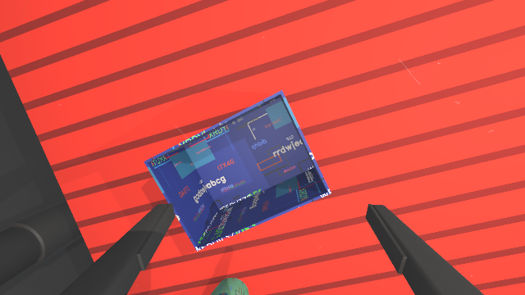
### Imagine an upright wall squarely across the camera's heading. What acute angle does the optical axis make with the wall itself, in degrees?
11

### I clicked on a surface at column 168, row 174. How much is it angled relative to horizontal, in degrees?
90

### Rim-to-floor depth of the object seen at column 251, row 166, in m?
0.104

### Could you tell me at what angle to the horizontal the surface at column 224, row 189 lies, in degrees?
0

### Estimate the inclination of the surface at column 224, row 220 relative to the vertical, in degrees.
0

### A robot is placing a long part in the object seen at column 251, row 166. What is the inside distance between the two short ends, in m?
0.174

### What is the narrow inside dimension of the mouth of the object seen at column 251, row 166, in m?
0.122

